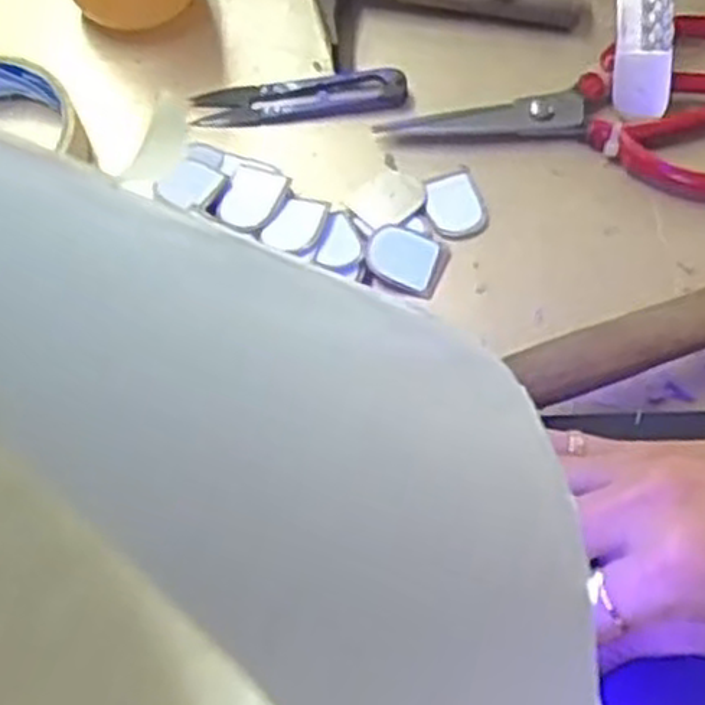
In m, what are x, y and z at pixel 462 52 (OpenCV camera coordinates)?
(0.054, -0.149, 0.501)

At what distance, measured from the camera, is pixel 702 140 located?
18.50 inches

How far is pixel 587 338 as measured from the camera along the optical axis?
0.39 m

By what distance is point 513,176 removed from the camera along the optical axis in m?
0.46

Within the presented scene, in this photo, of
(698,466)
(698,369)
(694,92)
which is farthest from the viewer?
(694,92)

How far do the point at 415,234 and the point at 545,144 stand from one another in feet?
0.26

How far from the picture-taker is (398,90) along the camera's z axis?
0.48 metres

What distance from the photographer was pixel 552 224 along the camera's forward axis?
452 millimetres

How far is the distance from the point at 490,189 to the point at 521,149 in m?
0.03

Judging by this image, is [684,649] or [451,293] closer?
[684,649]

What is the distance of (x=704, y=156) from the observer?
0.47 metres

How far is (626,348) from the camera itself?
0.38 meters

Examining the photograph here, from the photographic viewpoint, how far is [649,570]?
11.75 inches

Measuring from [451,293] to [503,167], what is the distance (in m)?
0.07

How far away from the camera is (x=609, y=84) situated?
1.561 ft

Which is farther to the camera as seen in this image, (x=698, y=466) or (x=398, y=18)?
(x=398, y=18)

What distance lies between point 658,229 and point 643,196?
0.02m

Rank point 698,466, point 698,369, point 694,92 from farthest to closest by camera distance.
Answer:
point 694,92 > point 698,369 > point 698,466

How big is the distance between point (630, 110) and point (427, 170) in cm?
10.2

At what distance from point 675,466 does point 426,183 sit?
0.630 ft

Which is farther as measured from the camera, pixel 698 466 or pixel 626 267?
pixel 626 267

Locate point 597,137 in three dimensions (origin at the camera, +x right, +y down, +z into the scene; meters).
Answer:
(0.112, -0.099, 0.461)

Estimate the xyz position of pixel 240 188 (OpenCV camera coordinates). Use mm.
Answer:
(-49, -72, 445)
